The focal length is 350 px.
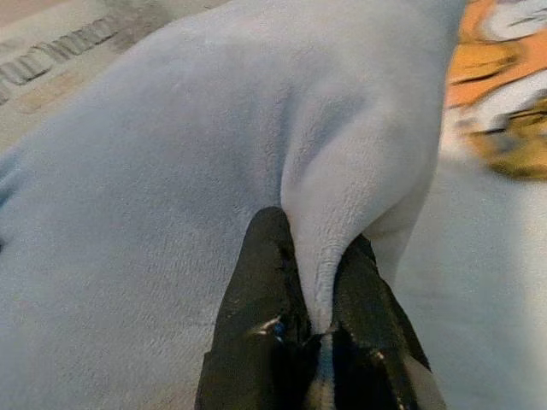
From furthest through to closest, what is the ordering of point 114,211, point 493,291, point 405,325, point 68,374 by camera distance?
point 493,291 > point 114,211 > point 68,374 > point 405,325

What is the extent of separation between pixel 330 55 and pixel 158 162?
0.221ft

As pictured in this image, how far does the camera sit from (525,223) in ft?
0.888

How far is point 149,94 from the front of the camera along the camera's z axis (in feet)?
0.413

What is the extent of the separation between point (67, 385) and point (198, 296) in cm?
3.7

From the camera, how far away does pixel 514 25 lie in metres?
0.473

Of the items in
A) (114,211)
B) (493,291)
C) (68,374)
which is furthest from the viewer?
(493,291)

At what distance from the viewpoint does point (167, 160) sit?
4.38 inches

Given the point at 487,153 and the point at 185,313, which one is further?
the point at 487,153

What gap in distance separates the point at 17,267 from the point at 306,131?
0.097 m

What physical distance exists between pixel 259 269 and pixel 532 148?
0.332 meters

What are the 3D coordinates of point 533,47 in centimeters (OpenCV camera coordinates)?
(30.7, -18.4, 40.4)

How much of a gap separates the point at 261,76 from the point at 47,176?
0.081 meters

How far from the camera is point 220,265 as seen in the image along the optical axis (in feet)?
0.316

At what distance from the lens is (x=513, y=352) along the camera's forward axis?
8.42 inches

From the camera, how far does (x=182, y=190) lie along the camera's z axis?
0.107m

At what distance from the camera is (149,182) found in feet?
0.357

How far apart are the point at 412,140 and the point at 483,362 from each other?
0.645 feet

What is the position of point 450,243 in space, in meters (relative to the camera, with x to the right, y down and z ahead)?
(0.148, 0.033, 0.285)

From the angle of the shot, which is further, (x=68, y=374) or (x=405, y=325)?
(x=68, y=374)

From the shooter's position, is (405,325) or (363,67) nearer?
(405,325)

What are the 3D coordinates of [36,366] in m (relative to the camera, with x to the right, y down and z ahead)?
(-0.060, 0.041, 0.088)

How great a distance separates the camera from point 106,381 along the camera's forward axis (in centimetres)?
8.4
